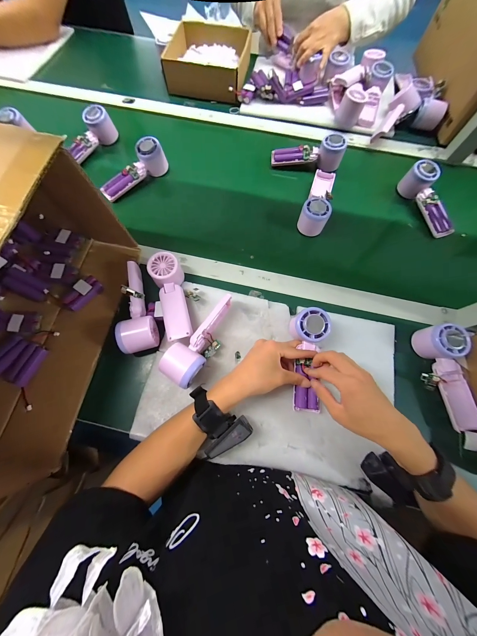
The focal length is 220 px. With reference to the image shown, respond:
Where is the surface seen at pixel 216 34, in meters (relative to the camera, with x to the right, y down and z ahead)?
(-0.061, -0.789, 0.616)

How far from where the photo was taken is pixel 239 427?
1.037 feet

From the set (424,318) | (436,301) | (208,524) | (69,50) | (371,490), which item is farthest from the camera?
(69,50)

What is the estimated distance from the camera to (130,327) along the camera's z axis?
0.357 meters

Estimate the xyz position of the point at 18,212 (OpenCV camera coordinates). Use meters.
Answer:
(-0.224, -0.107, 0.225)

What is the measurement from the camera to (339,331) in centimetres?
41.2

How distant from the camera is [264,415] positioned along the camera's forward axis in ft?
1.166

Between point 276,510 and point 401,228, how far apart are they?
627 mm

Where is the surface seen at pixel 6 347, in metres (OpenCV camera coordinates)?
(-0.386, 0.049, 0.368)

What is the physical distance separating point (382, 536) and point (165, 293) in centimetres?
41.5

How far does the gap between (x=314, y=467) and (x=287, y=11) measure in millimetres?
1215

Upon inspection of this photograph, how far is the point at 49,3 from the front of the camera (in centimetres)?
63.6

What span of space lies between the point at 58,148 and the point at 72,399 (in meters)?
0.352

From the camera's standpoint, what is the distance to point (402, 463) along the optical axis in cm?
28.5

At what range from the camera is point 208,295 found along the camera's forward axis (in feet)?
1.372

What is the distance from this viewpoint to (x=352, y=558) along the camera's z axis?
202 millimetres

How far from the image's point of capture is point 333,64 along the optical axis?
579mm

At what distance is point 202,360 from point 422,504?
35.8 centimetres

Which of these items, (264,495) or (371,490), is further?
(371,490)

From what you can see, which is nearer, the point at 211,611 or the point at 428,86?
the point at 211,611

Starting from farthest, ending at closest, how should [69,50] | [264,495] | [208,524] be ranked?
1. [69,50]
2. [264,495]
3. [208,524]

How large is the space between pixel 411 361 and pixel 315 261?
483 millimetres

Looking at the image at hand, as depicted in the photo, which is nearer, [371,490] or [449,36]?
[371,490]
